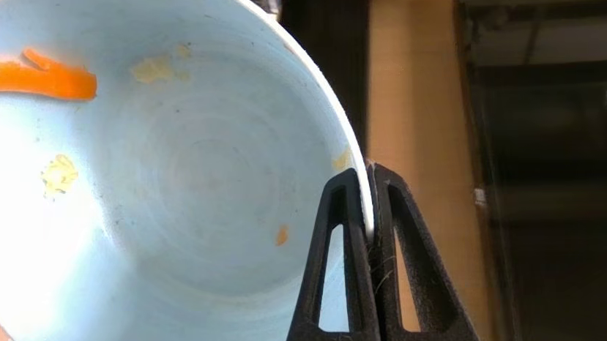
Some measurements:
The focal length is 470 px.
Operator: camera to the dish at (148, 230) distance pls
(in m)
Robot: 0.174 m
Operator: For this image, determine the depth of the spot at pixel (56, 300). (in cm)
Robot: 15.3 cm
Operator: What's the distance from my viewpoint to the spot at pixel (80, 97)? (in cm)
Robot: 15.6 cm
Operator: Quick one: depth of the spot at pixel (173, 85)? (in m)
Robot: 0.159 m
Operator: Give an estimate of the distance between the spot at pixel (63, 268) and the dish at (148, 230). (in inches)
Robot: 1.2 in
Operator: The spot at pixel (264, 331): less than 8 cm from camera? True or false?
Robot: false
